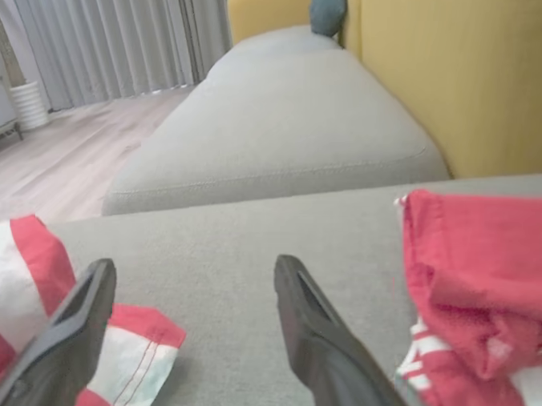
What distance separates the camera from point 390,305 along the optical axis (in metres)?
0.255

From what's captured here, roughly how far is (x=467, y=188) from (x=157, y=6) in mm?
3679

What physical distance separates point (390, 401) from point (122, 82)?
162.70 inches

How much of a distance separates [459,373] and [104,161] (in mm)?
2015

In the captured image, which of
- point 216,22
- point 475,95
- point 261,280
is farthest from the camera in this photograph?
point 216,22

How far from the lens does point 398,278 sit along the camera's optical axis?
27.9 centimetres

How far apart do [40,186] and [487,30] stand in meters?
1.860

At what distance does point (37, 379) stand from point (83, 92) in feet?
14.128

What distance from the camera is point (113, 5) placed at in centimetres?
344.9

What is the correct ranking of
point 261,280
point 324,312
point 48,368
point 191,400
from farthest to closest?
point 261,280 > point 191,400 > point 324,312 > point 48,368

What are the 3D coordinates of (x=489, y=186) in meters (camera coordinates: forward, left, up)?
(0.413, -0.199, 0.013)

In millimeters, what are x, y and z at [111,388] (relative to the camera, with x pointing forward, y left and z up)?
(192, 84, -100)

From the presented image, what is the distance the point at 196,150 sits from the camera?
26.93 inches

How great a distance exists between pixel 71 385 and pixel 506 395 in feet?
0.618

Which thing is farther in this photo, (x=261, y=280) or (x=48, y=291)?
(x=261, y=280)

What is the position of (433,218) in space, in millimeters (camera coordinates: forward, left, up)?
(256, -94, -10)

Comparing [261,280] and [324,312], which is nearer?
[324,312]

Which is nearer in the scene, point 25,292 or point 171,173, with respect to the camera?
point 25,292

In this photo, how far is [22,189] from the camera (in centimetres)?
177.9

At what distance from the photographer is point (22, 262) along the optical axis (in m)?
0.186

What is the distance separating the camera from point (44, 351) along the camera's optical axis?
0.068 m

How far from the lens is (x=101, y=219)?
471 mm

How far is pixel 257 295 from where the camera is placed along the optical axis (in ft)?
0.900
